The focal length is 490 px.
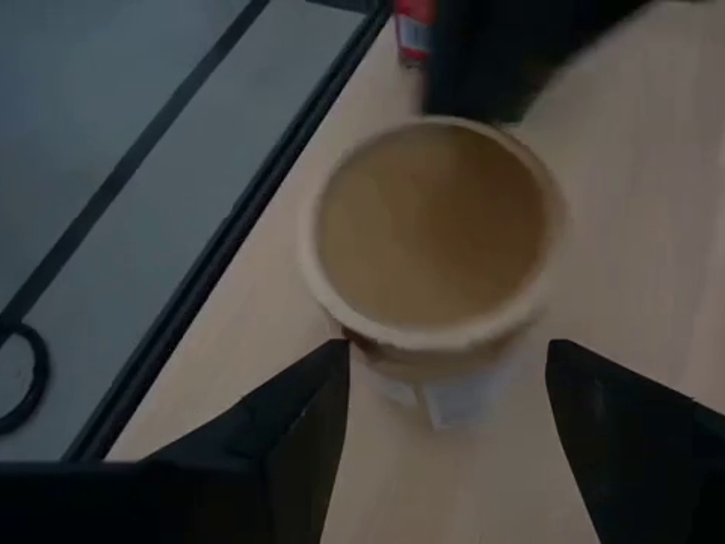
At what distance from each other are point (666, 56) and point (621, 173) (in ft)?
0.27

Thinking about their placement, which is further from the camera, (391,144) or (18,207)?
(18,207)

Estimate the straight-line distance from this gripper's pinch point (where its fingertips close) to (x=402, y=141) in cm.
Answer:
5.3

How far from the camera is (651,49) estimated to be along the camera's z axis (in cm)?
25.2

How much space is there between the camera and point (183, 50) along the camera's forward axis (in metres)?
1.77

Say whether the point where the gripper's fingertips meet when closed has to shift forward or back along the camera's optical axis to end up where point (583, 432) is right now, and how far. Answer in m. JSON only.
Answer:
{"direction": "back", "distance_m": 0.023}

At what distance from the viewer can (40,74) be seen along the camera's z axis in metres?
1.82

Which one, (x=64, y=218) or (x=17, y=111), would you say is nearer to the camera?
(x=64, y=218)

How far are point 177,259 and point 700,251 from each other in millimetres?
1276

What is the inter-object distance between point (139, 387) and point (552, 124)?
322 mm

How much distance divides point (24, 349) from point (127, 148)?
658 millimetres

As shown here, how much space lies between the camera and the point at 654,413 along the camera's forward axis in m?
0.07

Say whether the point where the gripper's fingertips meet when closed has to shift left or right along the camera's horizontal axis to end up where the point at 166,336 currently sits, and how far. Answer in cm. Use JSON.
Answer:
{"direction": "left", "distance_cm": 16.2}

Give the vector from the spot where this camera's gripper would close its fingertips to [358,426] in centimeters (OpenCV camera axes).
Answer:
(-2.1, 4.1, 8.5)

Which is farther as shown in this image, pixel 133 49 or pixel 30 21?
pixel 30 21

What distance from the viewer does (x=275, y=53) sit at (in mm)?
1699

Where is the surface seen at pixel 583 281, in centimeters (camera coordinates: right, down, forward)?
(16.6, 0.7, 35.3)

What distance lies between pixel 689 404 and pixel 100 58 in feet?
7.02

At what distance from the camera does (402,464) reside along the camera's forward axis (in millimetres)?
184

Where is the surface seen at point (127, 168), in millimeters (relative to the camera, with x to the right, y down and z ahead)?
(-713, -316, 1556)

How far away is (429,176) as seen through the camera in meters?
0.12

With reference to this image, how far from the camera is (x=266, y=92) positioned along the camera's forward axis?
162.0 centimetres

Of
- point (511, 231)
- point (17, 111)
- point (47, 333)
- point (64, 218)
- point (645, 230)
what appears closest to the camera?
point (511, 231)

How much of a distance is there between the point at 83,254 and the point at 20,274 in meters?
0.18

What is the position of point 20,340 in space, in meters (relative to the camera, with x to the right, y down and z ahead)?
(-0.881, 0.178, 1.333)

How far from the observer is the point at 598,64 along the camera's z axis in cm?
25.3

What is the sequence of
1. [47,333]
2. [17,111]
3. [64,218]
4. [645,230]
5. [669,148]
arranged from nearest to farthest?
[669,148], [645,230], [47,333], [64,218], [17,111]
